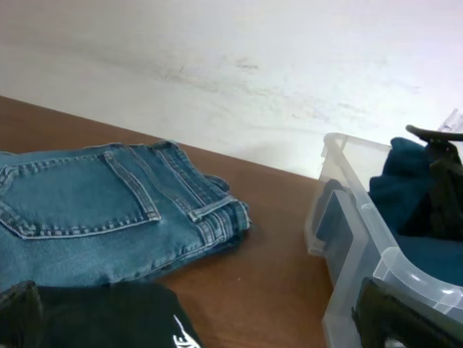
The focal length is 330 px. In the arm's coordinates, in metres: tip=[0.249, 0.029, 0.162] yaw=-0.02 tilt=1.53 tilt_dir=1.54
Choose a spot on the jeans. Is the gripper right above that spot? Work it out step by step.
Jeans: at (93, 216)
Going straight down, the gripper lands: below the image
Gap right in the image ~ -0.080 m
Gap up in the image ~ 0.188 m
Image right, in the arm's axes = (cos(yaw), sin(yaw)) = (cos(-0.02), sin(-0.02)) = (1.000, -0.020)
Image up, in the arm's axes = (-sin(yaw), cos(yaw)) = (0.020, 1.000)
Move = gap right * image right + gap up * image up = -0.080 * (1.000, -0.020) + 0.188 * (0.020, 1.000) = (-0.076, 0.190) m
New position = tip + move = (0.249, 0.029) + (-0.076, 0.190) = (0.173, 0.219) m
Distance to move = sqrt((-0.076)**2 + 0.190**2) = 0.205 m
Lined up (within 0.02 m)? 0.205 >= 0.02, so no
